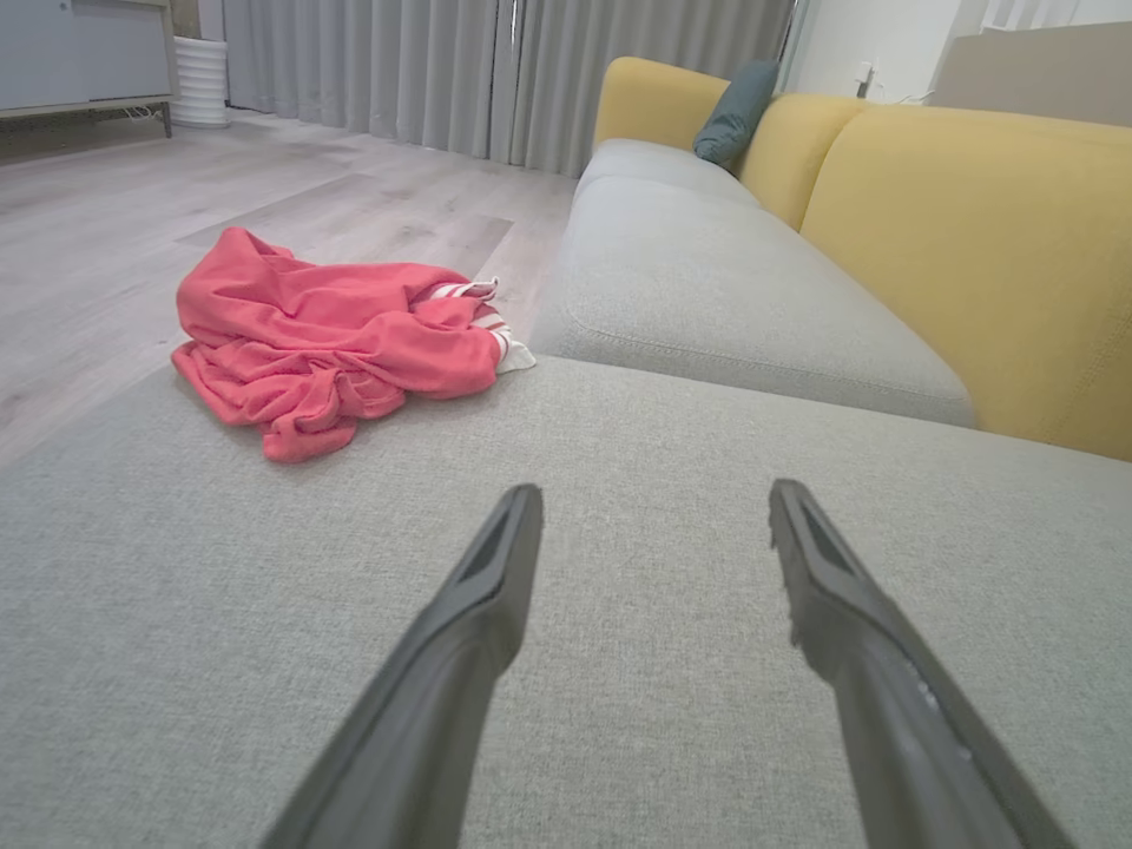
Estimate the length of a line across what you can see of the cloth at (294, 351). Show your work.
Real size ≈ 19.3 cm
Edge pixels: (184, 329), (483, 389)
Apparent size = √((483 − 184)² + (389 − 329)²) = 305 px
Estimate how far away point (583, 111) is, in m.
3.382
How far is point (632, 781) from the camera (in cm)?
19.5
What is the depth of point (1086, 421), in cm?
67.1
